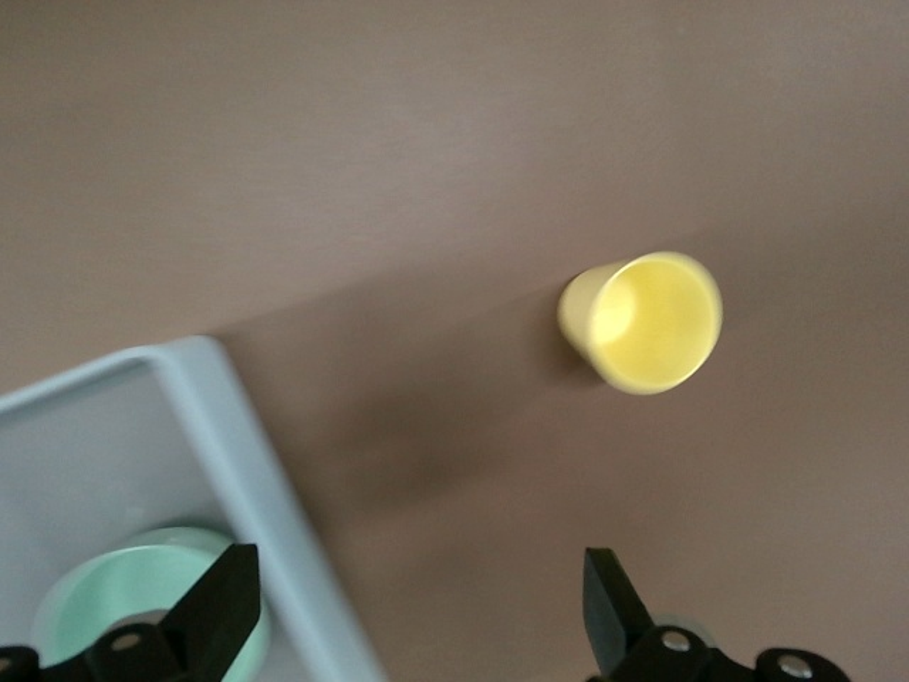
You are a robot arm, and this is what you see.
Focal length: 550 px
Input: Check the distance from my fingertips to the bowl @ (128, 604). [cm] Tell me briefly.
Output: Around 30.6 cm to the bowl @ (128, 604).
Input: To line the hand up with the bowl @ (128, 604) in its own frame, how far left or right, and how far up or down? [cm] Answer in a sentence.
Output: Shift 20.9 cm left and 12.5 cm down.
